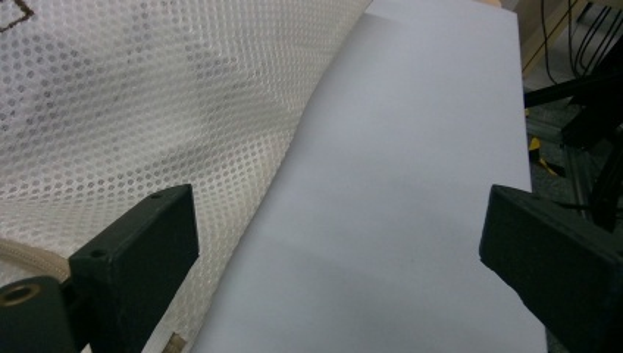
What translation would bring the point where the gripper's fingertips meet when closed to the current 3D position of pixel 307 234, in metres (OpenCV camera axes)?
(-0.010, 0.021, 0.036)

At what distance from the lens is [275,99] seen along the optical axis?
6.42 inches

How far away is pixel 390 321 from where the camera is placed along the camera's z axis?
128 millimetres

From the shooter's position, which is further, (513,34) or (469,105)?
(513,34)

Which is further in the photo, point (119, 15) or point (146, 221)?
point (119, 15)

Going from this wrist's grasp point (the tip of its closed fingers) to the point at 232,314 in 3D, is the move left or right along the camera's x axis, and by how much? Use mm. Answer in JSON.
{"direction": "left", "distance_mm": 39}

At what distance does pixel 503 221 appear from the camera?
0.086 meters

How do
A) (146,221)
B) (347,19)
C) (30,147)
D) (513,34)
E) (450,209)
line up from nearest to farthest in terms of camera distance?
(146,221) → (30,147) → (450,209) → (347,19) → (513,34)

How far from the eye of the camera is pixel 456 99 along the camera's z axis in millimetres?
220

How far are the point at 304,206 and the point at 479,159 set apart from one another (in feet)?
0.359

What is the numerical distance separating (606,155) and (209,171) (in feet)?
4.496

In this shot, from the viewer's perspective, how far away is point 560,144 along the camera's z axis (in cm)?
107.7

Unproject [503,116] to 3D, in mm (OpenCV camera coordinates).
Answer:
(130, -40, 214)

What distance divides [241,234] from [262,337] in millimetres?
43

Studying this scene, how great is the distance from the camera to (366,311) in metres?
0.130

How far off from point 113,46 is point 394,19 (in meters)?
0.229

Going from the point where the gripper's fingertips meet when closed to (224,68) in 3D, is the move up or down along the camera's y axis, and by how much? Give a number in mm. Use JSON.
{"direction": "up", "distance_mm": 56}

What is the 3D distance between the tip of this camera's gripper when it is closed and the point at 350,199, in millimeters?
51

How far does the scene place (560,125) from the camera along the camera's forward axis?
1.133 m

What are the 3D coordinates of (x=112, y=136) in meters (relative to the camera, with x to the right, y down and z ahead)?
(-0.085, -0.017, 0.136)

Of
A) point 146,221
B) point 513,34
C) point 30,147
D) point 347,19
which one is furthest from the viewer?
point 513,34

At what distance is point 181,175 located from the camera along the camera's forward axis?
0.474 feet

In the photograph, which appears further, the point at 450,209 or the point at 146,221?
the point at 450,209

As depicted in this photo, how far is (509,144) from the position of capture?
0.198 metres

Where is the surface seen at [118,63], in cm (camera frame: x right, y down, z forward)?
(-8.0, -4.6, 13.1)

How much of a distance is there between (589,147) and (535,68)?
0.412 metres

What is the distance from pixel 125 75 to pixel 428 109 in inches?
6.82
